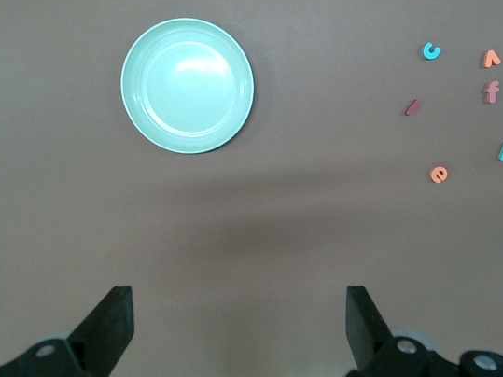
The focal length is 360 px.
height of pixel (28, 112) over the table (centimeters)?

approximately 0.0 cm

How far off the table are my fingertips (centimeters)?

approximately 41.5 cm

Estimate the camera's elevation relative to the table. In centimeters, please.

approximately 56.7 cm

